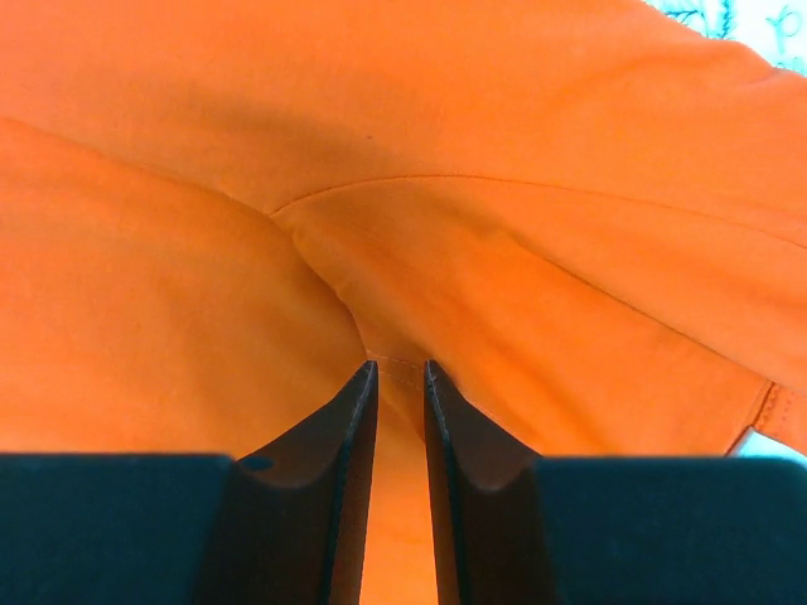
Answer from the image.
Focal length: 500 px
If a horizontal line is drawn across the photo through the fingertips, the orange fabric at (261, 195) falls above it.
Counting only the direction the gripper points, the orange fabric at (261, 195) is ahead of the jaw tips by 3.9 centimetres.
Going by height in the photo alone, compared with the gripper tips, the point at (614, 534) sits lower.
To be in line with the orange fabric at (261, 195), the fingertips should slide 4.1 centimetres to the left.
